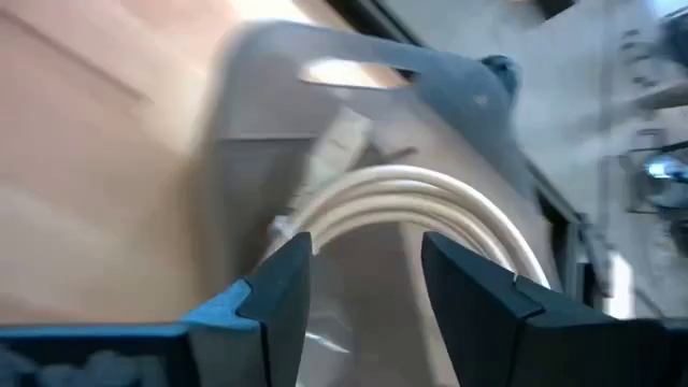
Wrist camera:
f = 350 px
[INFO] the beige coil seen at 414,215 lateral offset: right: 2.4 centimeters
[INFO] estimated depth of the beige coil seen at 414,215: 16.8 centimeters
